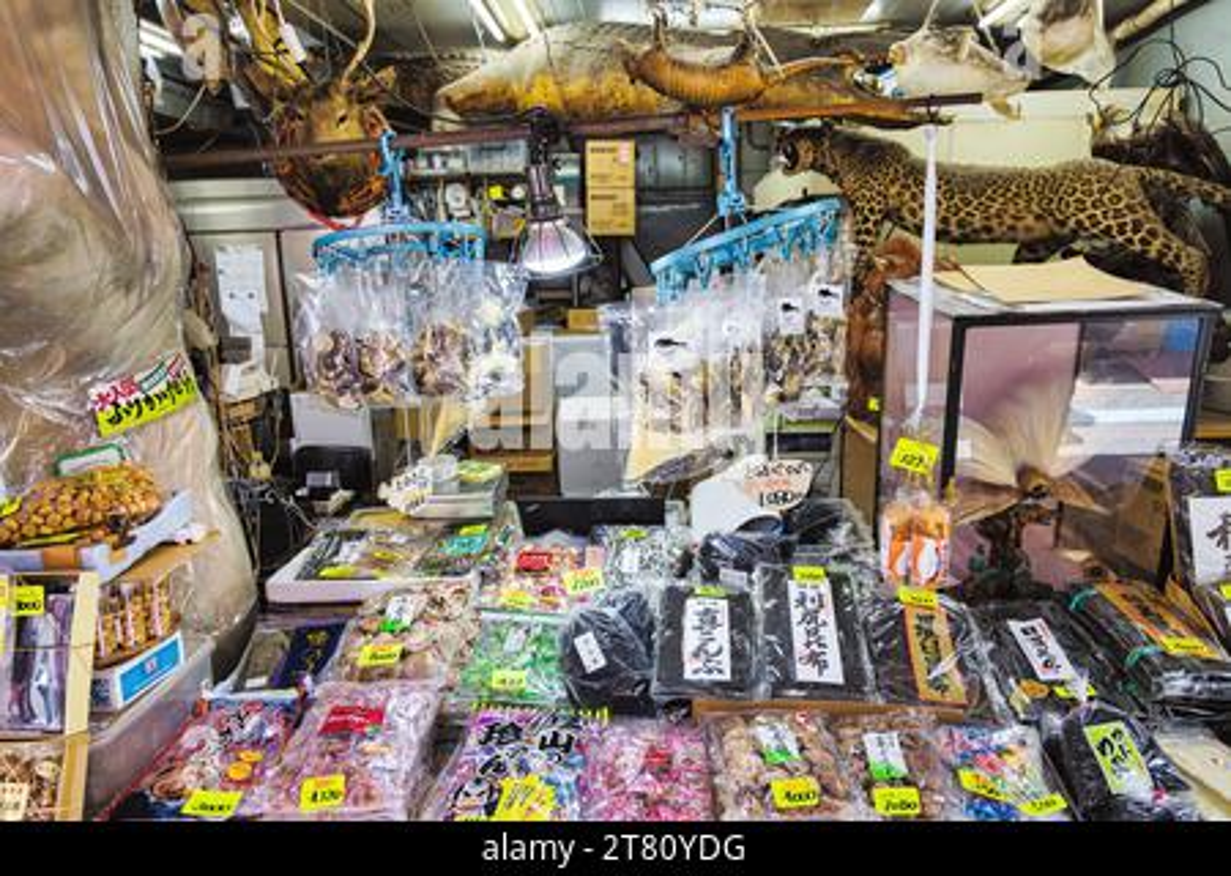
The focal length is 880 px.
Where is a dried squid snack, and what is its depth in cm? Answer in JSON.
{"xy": [356, 754], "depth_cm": 132.5}
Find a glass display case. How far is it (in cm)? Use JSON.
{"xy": [1043, 428], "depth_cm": 176.7}
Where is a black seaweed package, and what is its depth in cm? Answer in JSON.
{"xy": [1114, 767], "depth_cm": 126.6}
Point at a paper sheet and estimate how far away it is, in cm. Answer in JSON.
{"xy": [1043, 283], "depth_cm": 168.8}
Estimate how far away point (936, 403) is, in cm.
162.5
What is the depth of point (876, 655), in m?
1.460
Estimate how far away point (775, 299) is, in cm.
159.2
